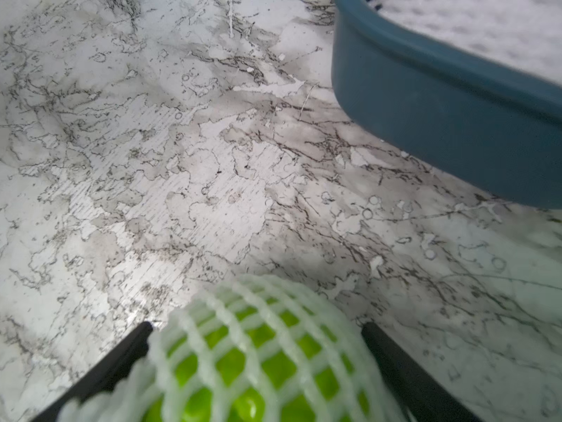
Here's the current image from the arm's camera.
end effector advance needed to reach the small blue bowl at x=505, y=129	1.0 in
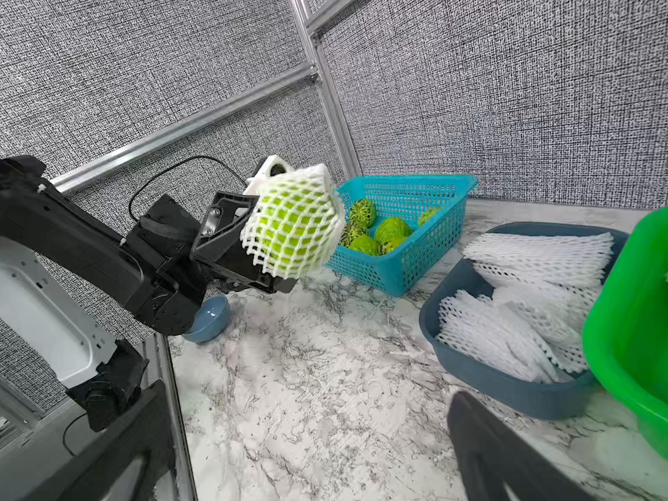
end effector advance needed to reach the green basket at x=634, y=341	5.0 in
